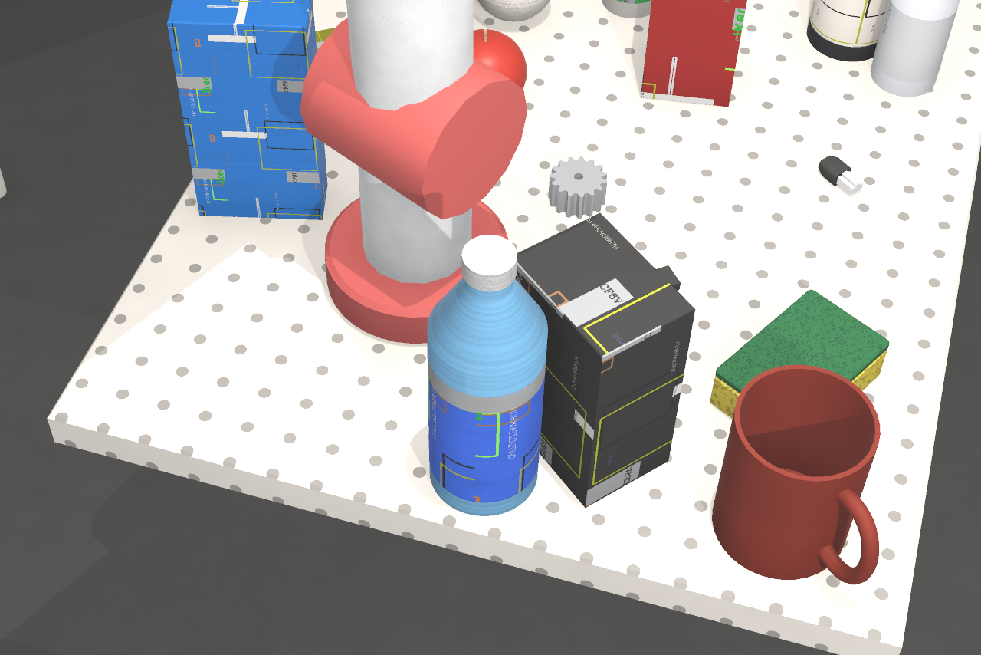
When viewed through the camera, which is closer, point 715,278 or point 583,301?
point 583,301

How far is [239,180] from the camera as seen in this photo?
1136 mm

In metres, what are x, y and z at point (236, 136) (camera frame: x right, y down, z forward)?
(-0.173, -0.130, 1.103)

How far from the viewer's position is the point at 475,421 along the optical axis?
36.59 inches

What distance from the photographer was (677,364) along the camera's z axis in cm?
95.2

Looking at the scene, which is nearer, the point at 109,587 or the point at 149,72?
the point at 109,587

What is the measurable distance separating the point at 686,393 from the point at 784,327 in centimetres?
7.7

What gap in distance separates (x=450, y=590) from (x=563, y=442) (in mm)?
890

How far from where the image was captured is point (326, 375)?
1.07 metres

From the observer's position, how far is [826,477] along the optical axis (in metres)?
0.90

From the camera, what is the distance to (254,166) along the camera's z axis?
1125 mm

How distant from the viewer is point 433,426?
0.96 metres

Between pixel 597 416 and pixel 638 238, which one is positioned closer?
pixel 597 416

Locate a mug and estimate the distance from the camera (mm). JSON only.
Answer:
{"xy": [792, 507], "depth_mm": 920}

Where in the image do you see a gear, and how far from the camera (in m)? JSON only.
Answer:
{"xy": [577, 187], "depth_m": 1.160}

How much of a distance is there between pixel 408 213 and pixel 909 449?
0.36 metres

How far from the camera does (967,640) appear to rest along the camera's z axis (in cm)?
181.7

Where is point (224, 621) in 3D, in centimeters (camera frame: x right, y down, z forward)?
(-29.8, 33.0, 181.5)

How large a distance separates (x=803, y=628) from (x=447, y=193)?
1.112ft
